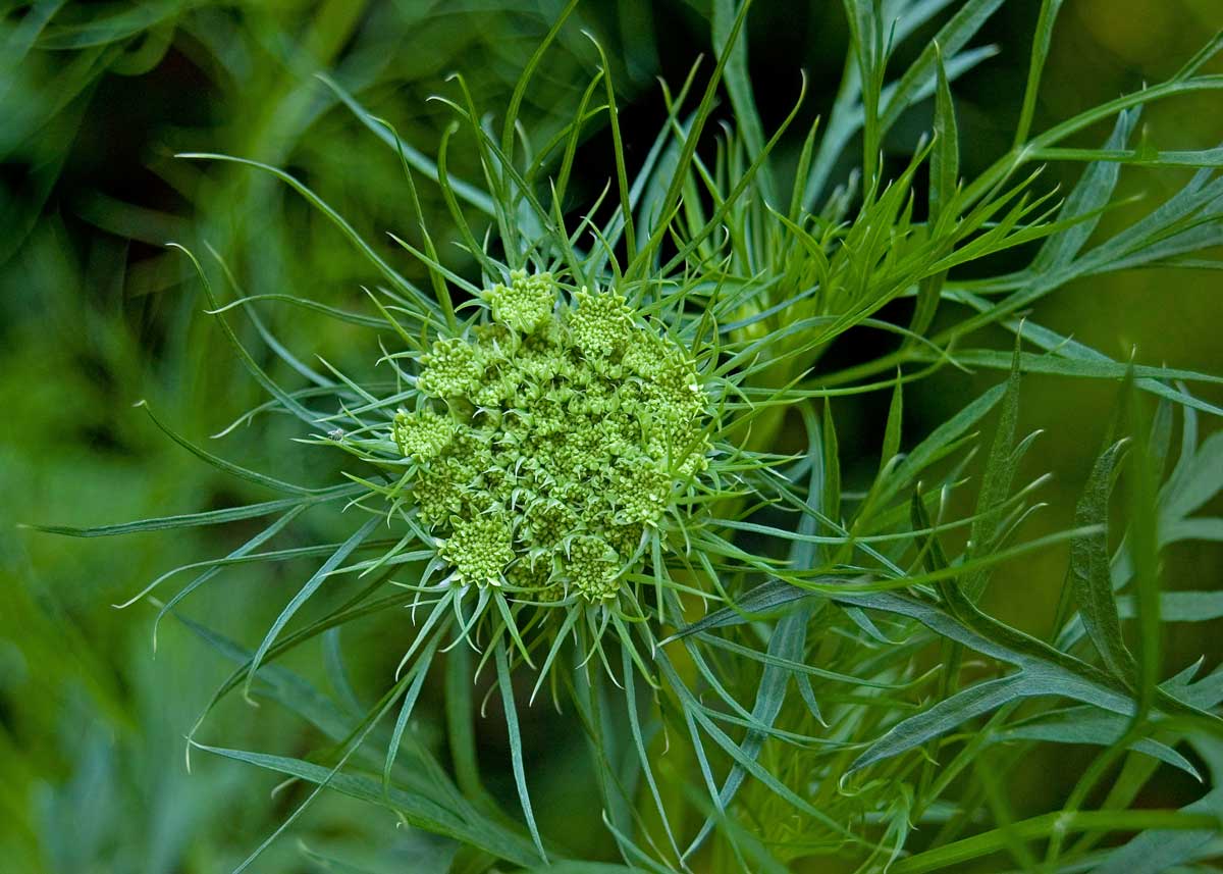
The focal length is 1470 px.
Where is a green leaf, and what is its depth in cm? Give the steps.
Position in the image: (1100, 568)
Edges: (1100, 456), (1114, 676)
Apparent span = √((1114 - 1100)² + (676 - 456)²) = 220 px
Real span ≈ 3.1 cm
Distance = focal length · real span / apparent span = 1470 · 3.1 / 220 = 20.7 cm
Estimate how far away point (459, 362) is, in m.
0.22
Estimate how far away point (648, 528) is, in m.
0.22
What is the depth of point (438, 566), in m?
0.22
